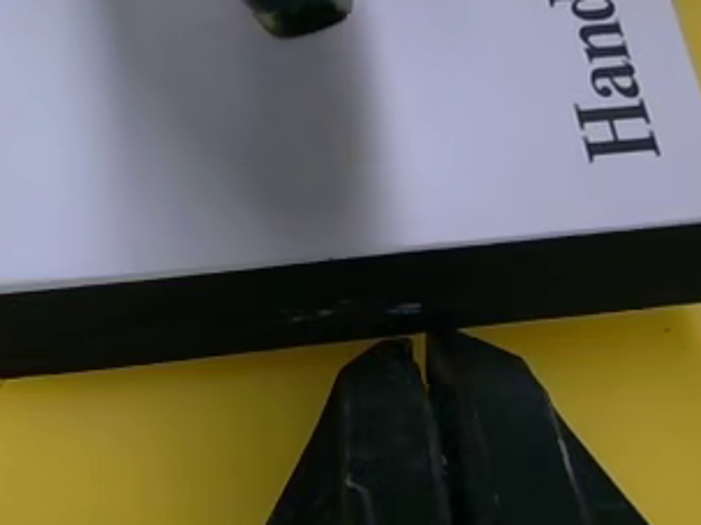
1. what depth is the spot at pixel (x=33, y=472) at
0.098 m
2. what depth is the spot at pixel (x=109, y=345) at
0.093 m
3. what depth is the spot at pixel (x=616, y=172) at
0.097 m
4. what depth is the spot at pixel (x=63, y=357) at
0.094 m
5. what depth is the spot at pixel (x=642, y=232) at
0.094 m
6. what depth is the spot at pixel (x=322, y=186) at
0.093 m
